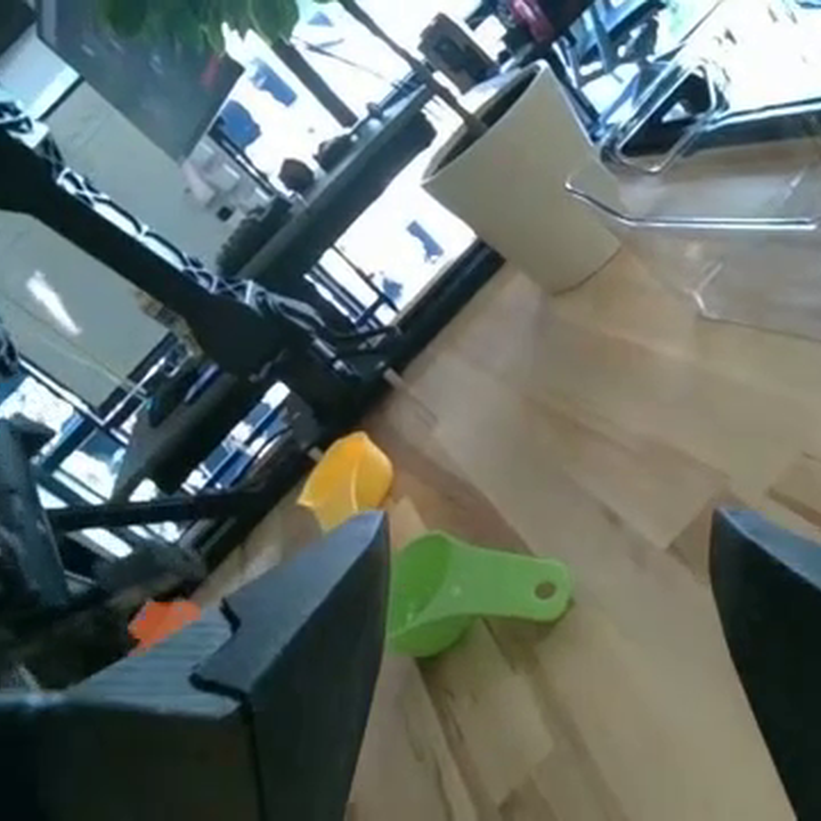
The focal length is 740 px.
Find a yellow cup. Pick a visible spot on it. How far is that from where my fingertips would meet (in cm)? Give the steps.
Where the fingertips would meet: pixel (561, 539), depth ≈ 10.9 cm
Yellow cup: pixel (343, 475), depth ≈ 57.0 cm
Ahead = object depth - fingertip depth = 57.0 - 10.9 = 46.1 cm
Right of the fingertips ≈ -12.3 cm
Down from the fingertips ≈ 3.0 cm
Straight-line distance = sqrt(ahead^2 + right^2 + down^2) = sqrt(46.1^2 + (-12.3)^2 + 3.0^2) = 47.8 cm
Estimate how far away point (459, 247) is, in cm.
82.7
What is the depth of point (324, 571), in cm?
8.1
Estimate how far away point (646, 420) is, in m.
0.404
